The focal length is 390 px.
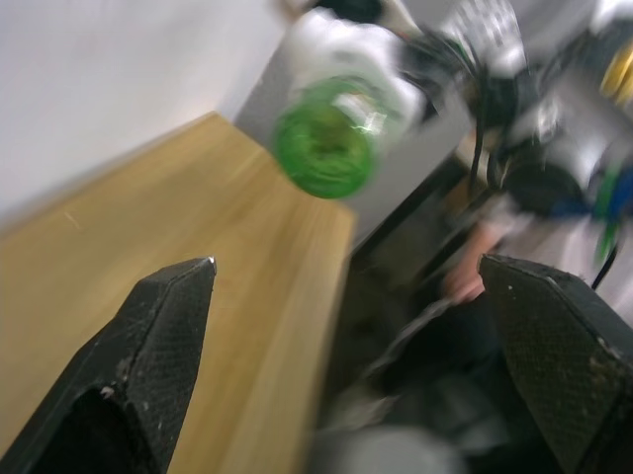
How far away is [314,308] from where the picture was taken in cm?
50.3

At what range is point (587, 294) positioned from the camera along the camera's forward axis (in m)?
0.07

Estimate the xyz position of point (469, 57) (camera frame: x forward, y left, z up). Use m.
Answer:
(0.269, -0.107, 0.125)

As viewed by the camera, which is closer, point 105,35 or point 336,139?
point 336,139

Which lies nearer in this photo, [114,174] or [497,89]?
[497,89]

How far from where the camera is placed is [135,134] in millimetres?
444

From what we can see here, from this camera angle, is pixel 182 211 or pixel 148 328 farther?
pixel 182 211

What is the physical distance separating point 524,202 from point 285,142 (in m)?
0.24

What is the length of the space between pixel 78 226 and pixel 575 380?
1.236ft

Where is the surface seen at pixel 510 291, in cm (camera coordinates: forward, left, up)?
(8.7, -4.4, -1.2)

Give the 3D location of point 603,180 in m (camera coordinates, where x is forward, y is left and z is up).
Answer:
(0.299, -0.224, 0.044)

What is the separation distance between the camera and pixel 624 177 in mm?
294

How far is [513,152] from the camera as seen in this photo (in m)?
0.31

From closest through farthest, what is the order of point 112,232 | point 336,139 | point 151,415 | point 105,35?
point 151,415, point 336,139, point 105,35, point 112,232

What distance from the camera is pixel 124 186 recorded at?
0.41m

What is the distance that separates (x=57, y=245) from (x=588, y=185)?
42.7 cm

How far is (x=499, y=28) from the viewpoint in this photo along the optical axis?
11.27 inches

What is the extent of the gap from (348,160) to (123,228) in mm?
281

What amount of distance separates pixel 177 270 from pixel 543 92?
1.033 feet

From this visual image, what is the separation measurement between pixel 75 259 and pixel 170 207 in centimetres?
13.2

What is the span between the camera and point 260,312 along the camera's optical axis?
1.392ft

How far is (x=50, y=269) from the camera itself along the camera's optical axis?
11.94 inches

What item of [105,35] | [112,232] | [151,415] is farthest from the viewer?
[112,232]
